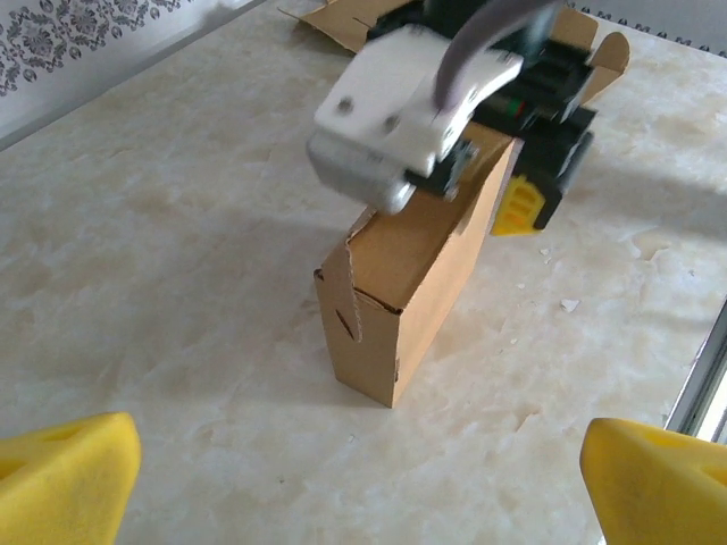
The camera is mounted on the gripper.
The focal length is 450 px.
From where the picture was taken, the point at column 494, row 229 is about 9.9 inches away.
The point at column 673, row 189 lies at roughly 17.8 inches from the camera.
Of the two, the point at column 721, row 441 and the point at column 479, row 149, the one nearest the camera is the point at column 479, row 149.
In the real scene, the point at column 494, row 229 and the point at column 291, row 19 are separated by 22.2 inches, point to point.
